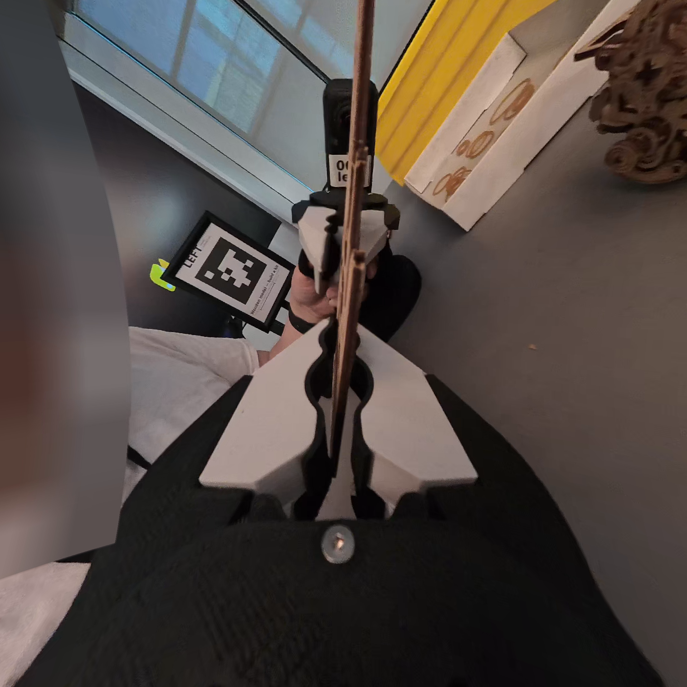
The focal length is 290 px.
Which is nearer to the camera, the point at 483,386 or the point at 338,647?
the point at 338,647

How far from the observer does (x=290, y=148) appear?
2472mm

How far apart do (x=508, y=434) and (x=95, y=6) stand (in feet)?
11.480

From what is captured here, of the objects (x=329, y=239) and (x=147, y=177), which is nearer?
(x=329, y=239)

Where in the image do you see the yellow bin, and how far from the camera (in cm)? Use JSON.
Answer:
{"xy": [420, 93], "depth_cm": 33.5}

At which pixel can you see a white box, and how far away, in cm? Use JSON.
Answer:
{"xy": [494, 149], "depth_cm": 21.6}

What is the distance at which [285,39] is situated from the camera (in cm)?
204.2

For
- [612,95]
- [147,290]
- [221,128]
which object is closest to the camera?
[612,95]

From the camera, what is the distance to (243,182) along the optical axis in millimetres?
2442

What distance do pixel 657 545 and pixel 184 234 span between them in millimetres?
1639

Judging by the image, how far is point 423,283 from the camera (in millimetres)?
278

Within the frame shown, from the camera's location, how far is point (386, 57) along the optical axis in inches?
83.17

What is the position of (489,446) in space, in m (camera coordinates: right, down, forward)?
(0.036, 0.026, 0.071)

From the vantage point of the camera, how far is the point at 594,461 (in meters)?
0.106

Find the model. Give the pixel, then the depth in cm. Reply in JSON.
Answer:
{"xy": [647, 111], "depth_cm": 11.6}

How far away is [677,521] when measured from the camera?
0.275ft

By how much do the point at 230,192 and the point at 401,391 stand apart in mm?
1473

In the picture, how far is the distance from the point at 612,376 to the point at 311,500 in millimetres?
218

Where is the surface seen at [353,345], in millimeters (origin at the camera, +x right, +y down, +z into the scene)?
(3, 0, 85)

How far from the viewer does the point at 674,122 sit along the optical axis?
0.363 feet
